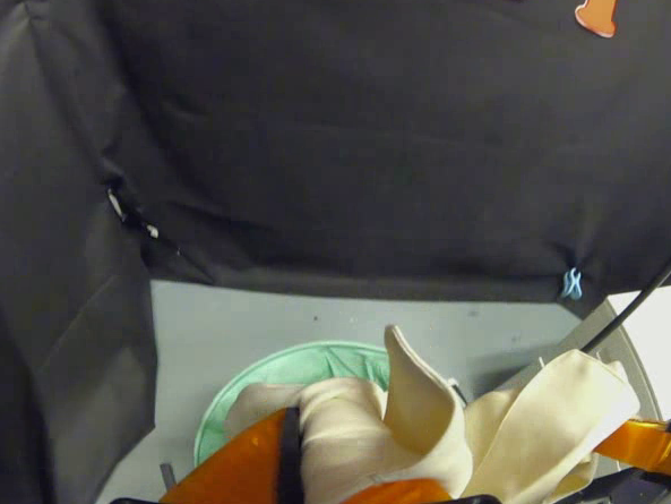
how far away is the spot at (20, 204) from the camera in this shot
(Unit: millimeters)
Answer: 486mm.
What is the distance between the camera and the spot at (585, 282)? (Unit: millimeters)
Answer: 1130mm.
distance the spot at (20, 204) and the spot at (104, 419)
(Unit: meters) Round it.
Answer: 0.60m.
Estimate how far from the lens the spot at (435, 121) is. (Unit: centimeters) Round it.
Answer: 72cm.
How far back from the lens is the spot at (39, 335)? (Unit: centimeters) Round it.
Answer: 53cm.
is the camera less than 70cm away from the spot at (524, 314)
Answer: No.
